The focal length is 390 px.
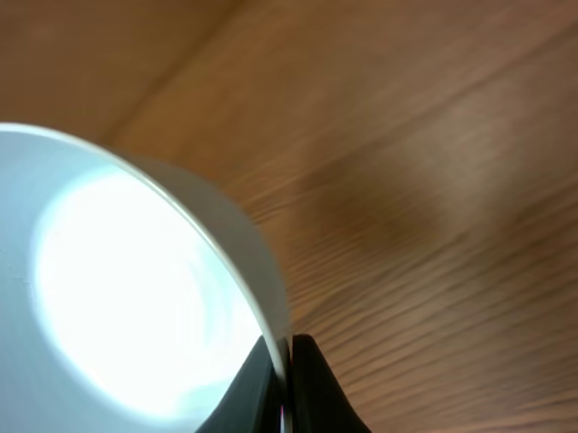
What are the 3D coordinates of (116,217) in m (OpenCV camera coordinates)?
(-0.057, 0.000, 0.128)

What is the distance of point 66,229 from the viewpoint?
0.129 m

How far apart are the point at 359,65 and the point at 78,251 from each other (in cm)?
24.5

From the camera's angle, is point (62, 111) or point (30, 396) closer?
point (30, 396)

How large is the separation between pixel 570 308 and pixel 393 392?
0.449 feet

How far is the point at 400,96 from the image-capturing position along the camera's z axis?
0.943 feet

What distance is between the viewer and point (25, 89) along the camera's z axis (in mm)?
311

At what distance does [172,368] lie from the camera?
5.44 inches

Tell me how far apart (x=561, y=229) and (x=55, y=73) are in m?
0.389

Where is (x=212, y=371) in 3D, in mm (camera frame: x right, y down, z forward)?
(-27, 54, 136)

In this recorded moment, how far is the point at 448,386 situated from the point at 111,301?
9.90 inches

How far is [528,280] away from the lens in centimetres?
26.0

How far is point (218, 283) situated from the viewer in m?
0.132

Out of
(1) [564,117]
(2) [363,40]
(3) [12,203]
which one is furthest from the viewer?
(2) [363,40]

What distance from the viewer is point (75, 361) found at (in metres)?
0.137

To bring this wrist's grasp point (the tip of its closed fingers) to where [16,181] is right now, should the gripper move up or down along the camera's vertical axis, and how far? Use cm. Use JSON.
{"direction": "up", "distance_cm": 4.5}

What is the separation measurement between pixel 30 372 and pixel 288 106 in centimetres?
26.0

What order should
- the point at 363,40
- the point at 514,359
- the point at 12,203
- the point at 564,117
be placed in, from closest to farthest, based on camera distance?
the point at 12,203
the point at 564,117
the point at 514,359
the point at 363,40

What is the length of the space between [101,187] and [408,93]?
0.231 meters

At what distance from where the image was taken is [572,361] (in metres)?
0.251

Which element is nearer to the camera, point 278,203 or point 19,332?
point 19,332

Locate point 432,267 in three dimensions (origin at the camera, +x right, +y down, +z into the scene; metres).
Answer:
(0.104, 0.037, 0.285)

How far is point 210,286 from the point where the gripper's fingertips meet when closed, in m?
0.047

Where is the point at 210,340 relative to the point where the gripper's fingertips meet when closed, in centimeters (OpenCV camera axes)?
(-2.6, 0.9, 4.2)

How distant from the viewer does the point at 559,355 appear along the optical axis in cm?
25.4

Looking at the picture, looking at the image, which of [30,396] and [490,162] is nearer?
[30,396]

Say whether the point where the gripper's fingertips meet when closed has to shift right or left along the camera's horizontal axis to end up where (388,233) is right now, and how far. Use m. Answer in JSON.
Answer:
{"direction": "right", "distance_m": 0.077}
